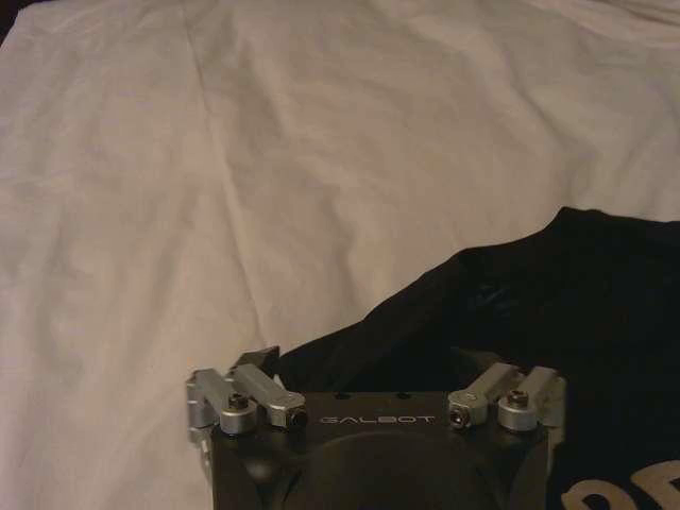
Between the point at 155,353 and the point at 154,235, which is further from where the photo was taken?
the point at 154,235

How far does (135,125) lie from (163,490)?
0.489 m

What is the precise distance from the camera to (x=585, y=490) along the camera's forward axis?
0.215m

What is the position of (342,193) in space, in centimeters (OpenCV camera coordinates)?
(0.2, -6.7, 42.4)

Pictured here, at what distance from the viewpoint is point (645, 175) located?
1.335ft

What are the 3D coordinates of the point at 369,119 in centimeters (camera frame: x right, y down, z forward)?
(3.6, -17.4, 51.9)

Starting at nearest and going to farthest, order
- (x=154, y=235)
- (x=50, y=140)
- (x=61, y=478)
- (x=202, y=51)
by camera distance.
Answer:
(x=61, y=478)
(x=154, y=235)
(x=50, y=140)
(x=202, y=51)

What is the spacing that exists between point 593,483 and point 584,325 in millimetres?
97

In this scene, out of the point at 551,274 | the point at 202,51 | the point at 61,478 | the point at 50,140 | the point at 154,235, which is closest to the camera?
the point at 61,478

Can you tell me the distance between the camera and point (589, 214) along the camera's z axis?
342mm

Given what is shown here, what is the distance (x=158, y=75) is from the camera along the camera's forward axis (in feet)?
2.196

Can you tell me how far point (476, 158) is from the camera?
1.455 feet

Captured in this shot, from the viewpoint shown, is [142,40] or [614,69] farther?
[142,40]

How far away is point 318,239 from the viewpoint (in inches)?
15.05

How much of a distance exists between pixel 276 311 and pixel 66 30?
37.88 inches

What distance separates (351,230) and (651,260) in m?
0.237

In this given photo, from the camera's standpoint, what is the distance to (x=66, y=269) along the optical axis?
39.2 centimetres

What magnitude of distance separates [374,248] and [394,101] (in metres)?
0.261

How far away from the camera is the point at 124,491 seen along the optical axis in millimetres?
243

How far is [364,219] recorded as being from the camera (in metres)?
0.397

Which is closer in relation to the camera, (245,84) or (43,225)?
(43,225)

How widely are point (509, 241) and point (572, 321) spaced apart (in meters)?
0.107

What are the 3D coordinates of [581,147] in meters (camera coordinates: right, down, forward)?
(0.256, -0.120, 0.441)
